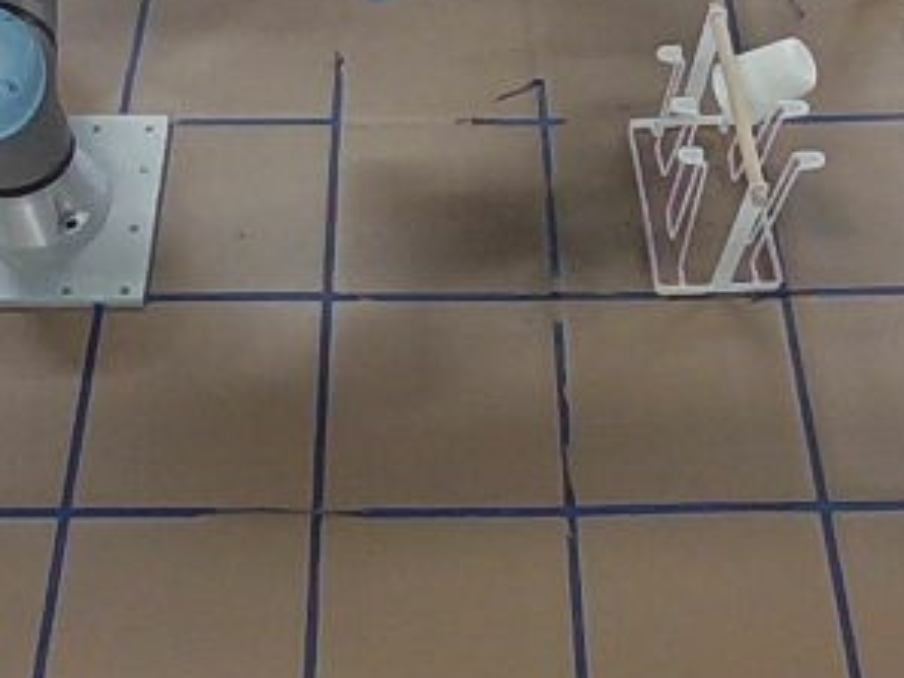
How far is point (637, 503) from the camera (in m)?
1.06
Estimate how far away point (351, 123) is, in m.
1.30
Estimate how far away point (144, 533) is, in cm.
105.4
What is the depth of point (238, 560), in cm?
103.9
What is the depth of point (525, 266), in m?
1.20
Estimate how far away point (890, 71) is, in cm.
132.8
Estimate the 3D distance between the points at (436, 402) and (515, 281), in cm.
16.7
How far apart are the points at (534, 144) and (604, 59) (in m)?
0.16
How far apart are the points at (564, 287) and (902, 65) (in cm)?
52.4
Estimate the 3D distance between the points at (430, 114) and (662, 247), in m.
0.32
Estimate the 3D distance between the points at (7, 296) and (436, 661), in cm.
58.8
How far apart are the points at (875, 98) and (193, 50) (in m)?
0.81
